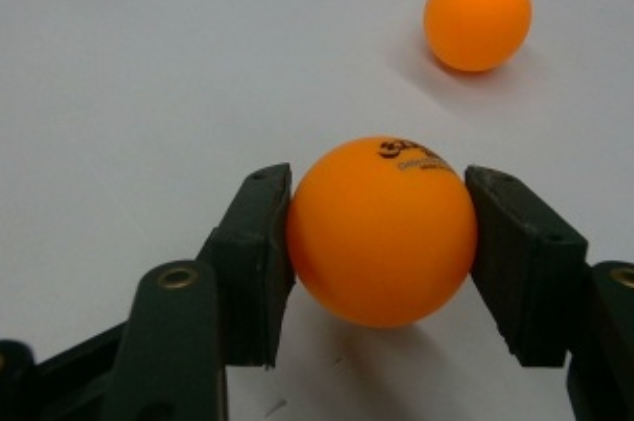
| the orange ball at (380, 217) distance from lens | 6.9 cm |
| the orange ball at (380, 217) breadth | 3.3 cm |
